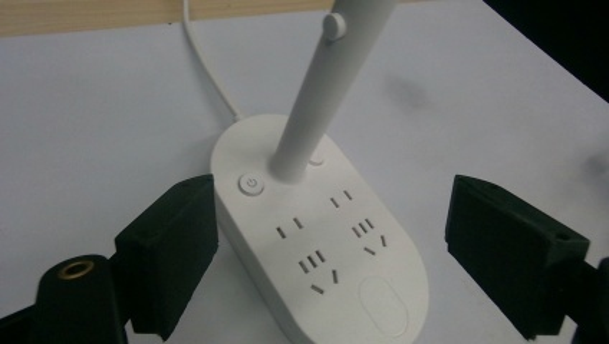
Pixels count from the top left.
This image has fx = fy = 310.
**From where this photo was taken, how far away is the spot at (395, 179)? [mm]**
279 mm

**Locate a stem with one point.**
(316, 108)

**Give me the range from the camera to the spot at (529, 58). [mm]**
524 mm

